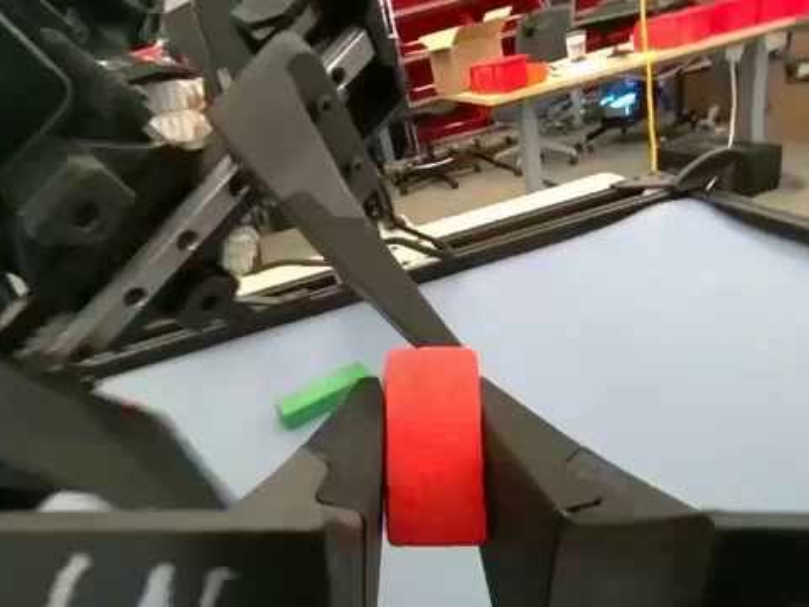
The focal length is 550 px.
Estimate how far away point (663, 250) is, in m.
0.49
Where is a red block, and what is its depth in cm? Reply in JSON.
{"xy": [437, 515], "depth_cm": 8.3}
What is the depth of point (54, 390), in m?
0.13
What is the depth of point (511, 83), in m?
2.12
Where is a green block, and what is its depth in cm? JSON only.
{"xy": [317, 398], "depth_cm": 39.5}
